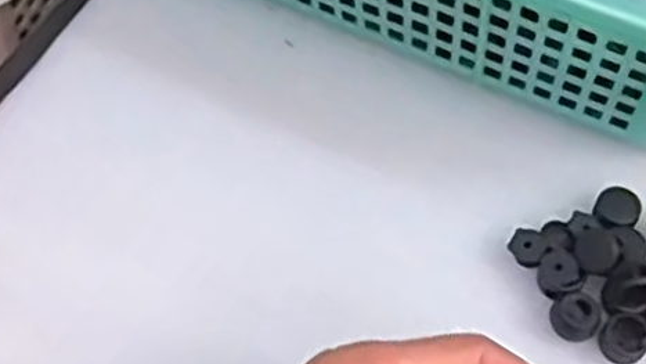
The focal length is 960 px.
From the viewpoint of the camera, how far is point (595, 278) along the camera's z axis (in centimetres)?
34.8

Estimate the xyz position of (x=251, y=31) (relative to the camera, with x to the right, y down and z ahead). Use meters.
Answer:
(-0.031, -0.065, 0.414)

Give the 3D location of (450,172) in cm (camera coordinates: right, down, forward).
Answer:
(5.2, -0.4, 38.4)

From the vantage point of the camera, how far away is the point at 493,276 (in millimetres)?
354

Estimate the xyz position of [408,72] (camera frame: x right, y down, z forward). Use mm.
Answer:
(37, -46, 405)

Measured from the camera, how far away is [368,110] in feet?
1.306

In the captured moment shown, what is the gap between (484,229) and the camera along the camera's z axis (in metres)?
0.367

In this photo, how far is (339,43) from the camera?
0.411 m

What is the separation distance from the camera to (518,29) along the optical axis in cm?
34.6

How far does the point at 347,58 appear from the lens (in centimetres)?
40.8

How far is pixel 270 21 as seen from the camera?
41.7 cm

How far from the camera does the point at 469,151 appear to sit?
389 mm
